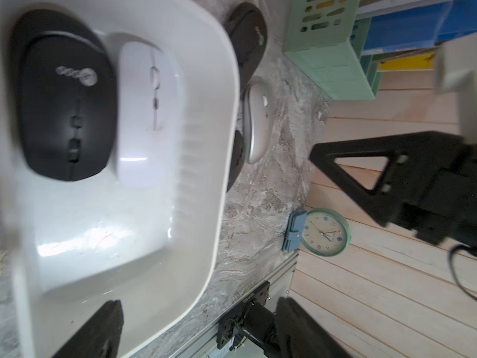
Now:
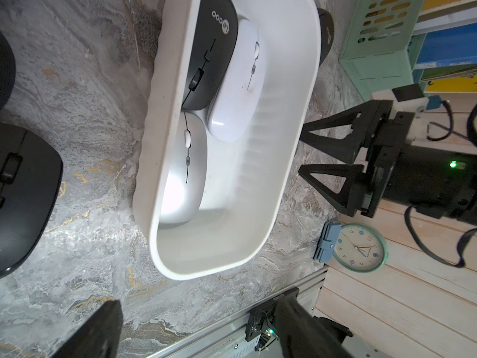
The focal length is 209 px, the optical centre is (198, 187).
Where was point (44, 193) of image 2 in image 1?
out of view
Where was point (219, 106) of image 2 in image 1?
[123, 156]
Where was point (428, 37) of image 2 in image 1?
[373, 21]
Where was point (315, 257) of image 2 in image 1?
[283, 248]
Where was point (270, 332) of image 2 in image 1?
[243, 332]
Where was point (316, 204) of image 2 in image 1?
[278, 201]
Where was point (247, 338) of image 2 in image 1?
[219, 346]
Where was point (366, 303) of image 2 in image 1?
[335, 281]
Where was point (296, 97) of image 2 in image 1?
[220, 126]
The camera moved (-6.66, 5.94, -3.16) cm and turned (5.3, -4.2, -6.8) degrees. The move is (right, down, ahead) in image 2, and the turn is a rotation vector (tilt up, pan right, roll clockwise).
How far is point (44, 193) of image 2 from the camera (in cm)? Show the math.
In image 1: out of view, so can't triangulate
Depth by eye ≈ 13.7 cm
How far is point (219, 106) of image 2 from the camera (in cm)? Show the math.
In image 1: (123, 156)
Lens distortion: small, but non-square pixels can throw off triangulation
Depth by eye ≈ 20.5 cm
